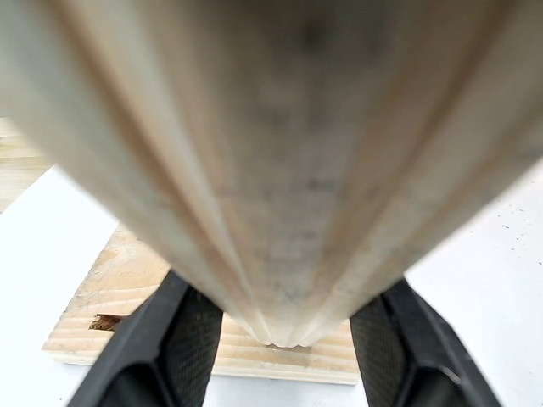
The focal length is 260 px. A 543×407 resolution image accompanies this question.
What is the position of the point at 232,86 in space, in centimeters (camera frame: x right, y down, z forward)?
(-0.6, -1.7, 3.1)

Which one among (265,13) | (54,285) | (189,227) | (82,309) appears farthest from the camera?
(54,285)

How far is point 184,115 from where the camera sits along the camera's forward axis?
35mm

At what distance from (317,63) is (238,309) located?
0.210 ft

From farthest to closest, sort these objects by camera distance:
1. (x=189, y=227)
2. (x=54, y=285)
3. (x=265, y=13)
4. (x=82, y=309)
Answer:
(x=54, y=285) → (x=82, y=309) → (x=189, y=227) → (x=265, y=13)

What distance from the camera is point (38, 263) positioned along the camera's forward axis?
0.251 meters

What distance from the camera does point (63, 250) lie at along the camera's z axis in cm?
25.9

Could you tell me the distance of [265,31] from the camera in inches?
1.10

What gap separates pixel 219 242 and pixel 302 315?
0.035 meters

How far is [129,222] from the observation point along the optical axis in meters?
0.048

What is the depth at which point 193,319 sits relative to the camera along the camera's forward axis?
0.065 m

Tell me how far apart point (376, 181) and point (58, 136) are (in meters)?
0.047

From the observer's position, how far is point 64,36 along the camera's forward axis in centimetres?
2.9

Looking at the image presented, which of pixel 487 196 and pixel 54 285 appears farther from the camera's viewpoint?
pixel 54 285

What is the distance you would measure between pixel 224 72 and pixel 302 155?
0.047 feet

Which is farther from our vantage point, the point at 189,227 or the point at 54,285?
the point at 54,285

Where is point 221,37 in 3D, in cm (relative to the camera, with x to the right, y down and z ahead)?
(-0.7, -2.1, 2.9)

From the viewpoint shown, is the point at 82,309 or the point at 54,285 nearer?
the point at 82,309

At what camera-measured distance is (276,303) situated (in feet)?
0.223

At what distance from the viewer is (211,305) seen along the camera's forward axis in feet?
0.242

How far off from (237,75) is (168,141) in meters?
0.014

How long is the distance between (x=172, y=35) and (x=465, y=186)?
1.82 inches

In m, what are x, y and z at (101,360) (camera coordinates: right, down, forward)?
(-0.038, 0.029, 0.055)
